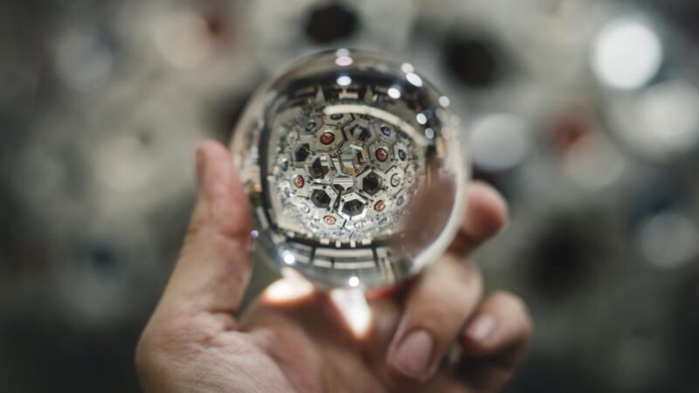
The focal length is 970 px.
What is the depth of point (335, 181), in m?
0.315
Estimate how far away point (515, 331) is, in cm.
39.7
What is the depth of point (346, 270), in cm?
32.9
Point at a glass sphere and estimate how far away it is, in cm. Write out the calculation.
Location: (351, 169)
Edges: (295, 65), (407, 276)
Size in the image = √((407 − 295)² + (276 − 65)²) = 239 px
Real size ≈ 8.0 cm
Depth = focal length × real size / size in the image = 970 × 8.0 / 239 = 32.5 cm
